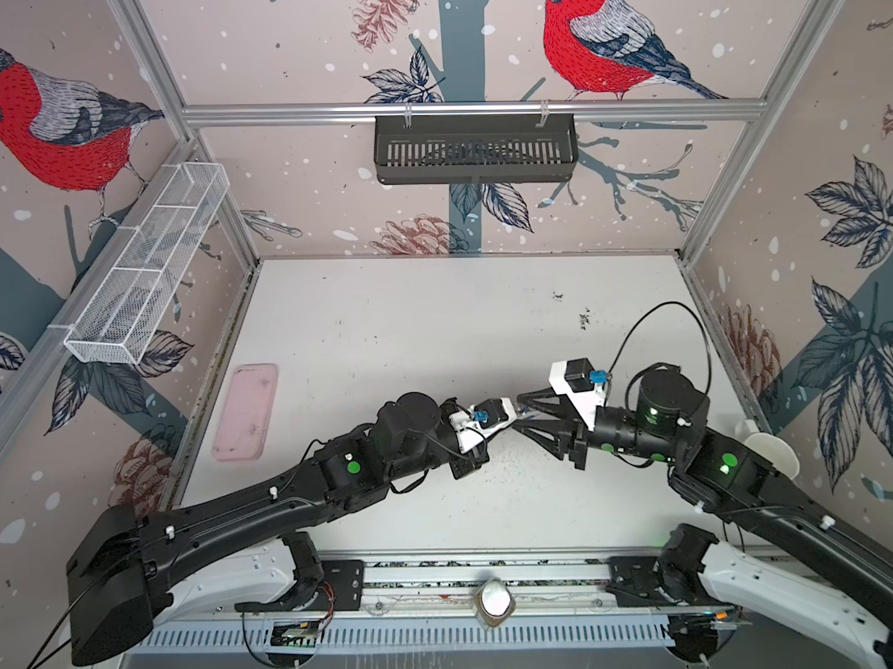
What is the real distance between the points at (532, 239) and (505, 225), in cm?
8.8
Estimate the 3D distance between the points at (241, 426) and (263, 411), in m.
0.049
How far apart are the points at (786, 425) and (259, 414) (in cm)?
106.6
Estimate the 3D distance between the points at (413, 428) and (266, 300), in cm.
77.3
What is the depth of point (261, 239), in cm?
126.3
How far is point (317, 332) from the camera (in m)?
1.100
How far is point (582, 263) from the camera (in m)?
1.282
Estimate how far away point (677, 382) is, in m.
0.522
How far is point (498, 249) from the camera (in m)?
1.283
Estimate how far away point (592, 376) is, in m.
0.541
